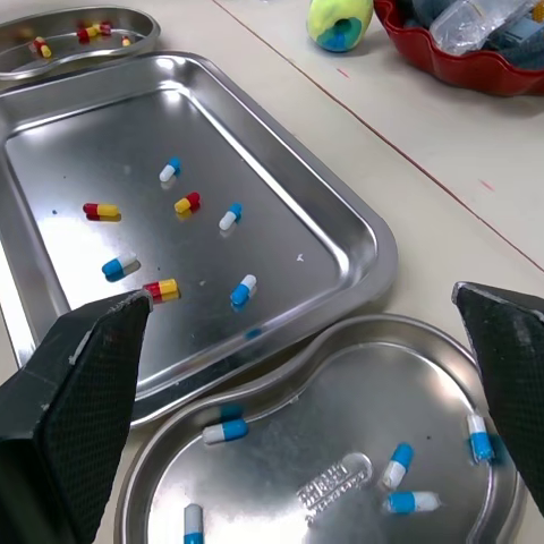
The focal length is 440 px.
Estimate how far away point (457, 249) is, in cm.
27.6
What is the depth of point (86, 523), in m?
0.067
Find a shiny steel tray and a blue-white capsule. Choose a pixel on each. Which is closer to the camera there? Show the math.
Shiny steel tray: pixel (64, 142), depth ~ 34.4 cm
Blue-white capsule: pixel (228, 431), depth ~ 19.9 cm
Depths: 19.9 < 34.4
Closer to the camera: blue-white capsule
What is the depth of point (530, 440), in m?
0.074
